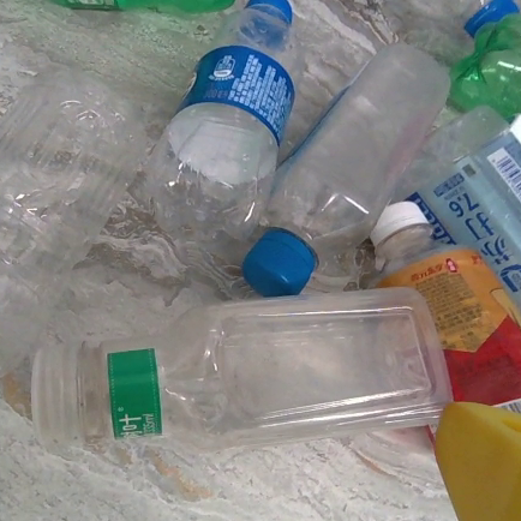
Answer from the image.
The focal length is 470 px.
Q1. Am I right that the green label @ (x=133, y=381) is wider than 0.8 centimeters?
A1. yes

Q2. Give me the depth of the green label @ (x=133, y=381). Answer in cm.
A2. 17.9 centimeters

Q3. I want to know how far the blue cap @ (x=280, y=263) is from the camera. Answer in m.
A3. 0.214 meters

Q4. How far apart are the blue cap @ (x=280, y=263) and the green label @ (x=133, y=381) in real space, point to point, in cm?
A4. 8.4 centimeters

